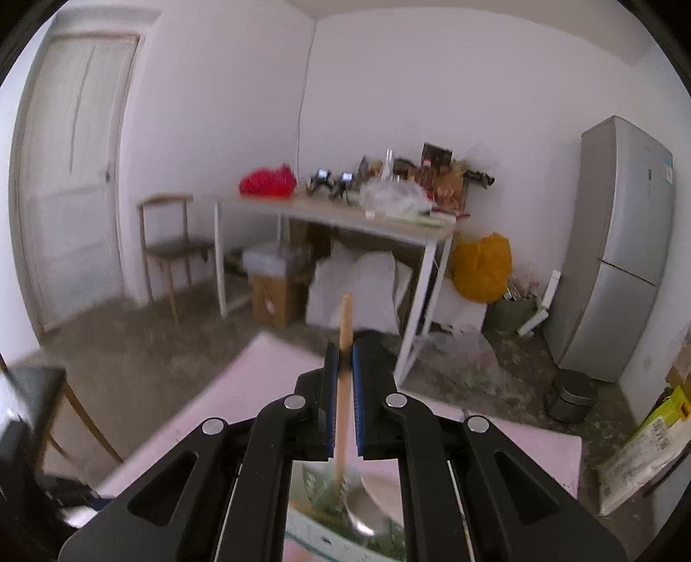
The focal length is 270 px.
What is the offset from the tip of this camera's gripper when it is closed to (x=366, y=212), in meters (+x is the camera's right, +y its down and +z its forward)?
(0.081, -0.282, 0.740)

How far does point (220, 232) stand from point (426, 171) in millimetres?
1119

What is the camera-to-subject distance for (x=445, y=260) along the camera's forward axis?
1.287 meters

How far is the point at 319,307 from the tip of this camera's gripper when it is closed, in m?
1.354

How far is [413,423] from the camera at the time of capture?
6.6 centimetres

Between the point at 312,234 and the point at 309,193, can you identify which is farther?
the point at 312,234

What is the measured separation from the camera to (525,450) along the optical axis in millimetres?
314

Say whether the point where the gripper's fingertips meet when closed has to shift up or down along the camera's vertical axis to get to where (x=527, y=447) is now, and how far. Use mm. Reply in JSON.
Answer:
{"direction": "down", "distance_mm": 251}

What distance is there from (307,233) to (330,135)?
987 mm

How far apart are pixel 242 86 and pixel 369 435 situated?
2305 millimetres

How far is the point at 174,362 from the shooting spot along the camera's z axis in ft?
3.449

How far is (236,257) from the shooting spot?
1.852 meters

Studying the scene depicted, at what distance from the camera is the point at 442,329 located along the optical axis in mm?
1552

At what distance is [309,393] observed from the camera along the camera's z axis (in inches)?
3.32

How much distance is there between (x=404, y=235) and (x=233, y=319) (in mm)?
1133

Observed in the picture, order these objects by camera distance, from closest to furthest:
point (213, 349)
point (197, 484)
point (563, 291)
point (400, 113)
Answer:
point (197, 484) → point (213, 349) → point (563, 291) → point (400, 113)

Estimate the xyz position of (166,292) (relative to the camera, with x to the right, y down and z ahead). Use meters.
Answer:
(-1.217, 0.045, 1.561)

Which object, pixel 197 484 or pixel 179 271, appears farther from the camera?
pixel 179 271

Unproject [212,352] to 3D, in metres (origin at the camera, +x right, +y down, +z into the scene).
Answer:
(-0.643, 0.331, 1.184)

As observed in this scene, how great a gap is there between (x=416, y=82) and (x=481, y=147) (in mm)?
783

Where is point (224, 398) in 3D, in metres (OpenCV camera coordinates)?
(-0.202, 0.195, 0.397)

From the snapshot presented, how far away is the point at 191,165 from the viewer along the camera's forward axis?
1.480 m

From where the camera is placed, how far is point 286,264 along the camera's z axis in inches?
52.39

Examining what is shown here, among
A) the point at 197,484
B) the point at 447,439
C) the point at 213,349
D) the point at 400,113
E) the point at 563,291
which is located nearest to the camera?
the point at 197,484

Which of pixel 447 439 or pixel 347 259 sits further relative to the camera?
pixel 347 259

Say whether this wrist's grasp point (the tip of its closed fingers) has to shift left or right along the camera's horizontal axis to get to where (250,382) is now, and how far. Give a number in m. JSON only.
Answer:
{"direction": "left", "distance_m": 0.169}

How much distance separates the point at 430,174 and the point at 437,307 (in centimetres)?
81.8
